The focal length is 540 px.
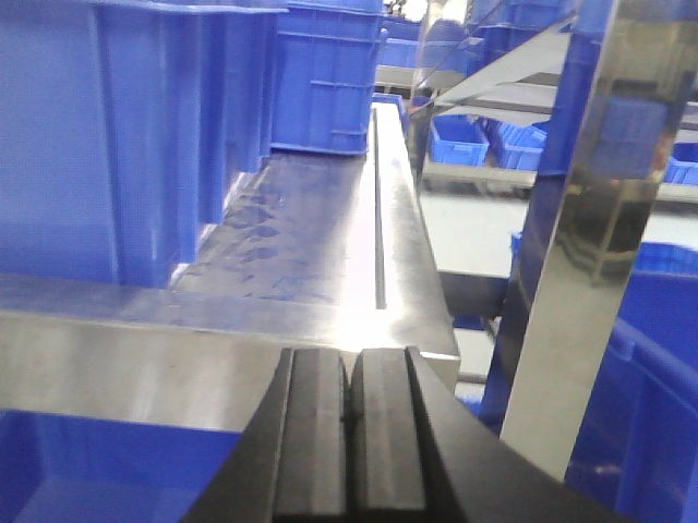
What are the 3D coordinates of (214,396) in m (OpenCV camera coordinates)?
(-0.067, 0.076, 0.271)

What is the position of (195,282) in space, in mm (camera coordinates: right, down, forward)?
(-95, 24, 336)

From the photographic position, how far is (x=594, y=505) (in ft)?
0.22

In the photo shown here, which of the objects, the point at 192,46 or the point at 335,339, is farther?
the point at 192,46

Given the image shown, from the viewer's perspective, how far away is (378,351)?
11.2cm

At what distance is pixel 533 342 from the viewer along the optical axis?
12.99 inches

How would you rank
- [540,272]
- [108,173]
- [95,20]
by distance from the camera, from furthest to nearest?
[540,272], [108,173], [95,20]

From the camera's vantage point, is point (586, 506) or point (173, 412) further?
point (173, 412)

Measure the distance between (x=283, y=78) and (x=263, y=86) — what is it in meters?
0.08

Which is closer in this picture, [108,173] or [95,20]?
[95,20]

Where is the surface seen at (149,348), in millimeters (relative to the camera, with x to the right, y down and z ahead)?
(-95, 50, 260)

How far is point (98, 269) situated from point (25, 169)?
6.2 centimetres

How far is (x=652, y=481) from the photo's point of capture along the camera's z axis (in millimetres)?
355

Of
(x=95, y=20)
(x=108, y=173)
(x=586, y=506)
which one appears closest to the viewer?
(x=586, y=506)

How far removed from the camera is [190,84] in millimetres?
295

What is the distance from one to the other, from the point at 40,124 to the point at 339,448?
25.3cm

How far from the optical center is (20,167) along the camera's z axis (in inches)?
10.86

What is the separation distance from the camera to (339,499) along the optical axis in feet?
0.24

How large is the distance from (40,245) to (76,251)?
0.02m

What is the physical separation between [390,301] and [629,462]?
0.680ft

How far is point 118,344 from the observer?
0.26m

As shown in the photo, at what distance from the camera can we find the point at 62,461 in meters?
0.78

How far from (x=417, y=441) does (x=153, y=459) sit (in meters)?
0.80
